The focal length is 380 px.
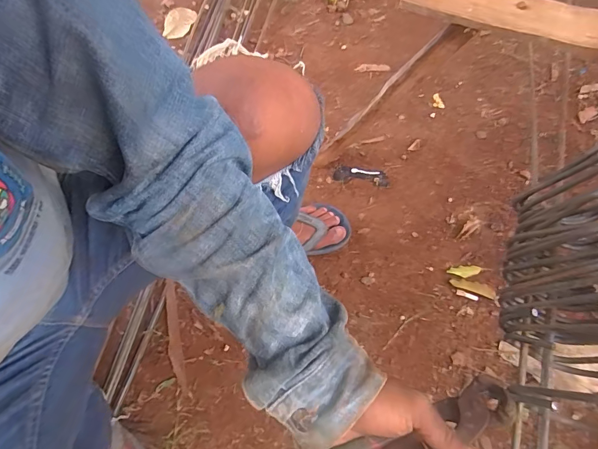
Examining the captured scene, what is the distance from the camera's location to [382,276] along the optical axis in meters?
0.691

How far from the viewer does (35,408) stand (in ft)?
1.177

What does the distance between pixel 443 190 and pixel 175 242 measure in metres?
0.657

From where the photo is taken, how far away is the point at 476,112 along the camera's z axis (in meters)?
0.878

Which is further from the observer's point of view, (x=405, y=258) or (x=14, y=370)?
(x=405, y=258)

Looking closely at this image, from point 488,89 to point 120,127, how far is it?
968 mm

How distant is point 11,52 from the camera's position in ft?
0.530

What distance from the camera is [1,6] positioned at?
0.151 m

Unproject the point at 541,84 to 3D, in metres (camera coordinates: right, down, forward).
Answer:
(0.617, -0.355, 0.917)

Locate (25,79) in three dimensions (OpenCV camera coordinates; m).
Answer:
(-0.120, -0.064, 0.172)

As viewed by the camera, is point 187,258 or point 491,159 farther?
point 491,159

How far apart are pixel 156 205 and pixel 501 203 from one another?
72.0 centimetres

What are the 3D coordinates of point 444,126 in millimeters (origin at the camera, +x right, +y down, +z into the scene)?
(345, -232, 870)

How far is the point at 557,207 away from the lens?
31.5 cm

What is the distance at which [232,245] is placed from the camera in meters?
0.261

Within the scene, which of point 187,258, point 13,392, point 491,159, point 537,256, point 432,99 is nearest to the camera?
point 187,258

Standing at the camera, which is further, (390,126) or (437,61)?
(390,126)

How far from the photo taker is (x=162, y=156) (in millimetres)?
225

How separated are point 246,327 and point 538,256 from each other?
242 mm

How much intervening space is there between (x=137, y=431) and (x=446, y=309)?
0.534m

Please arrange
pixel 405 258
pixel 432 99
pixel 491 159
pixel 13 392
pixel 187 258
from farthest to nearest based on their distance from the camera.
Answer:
pixel 432 99 > pixel 491 159 > pixel 405 258 > pixel 13 392 > pixel 187 258

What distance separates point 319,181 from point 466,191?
31.3cm

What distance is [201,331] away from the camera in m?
0.653
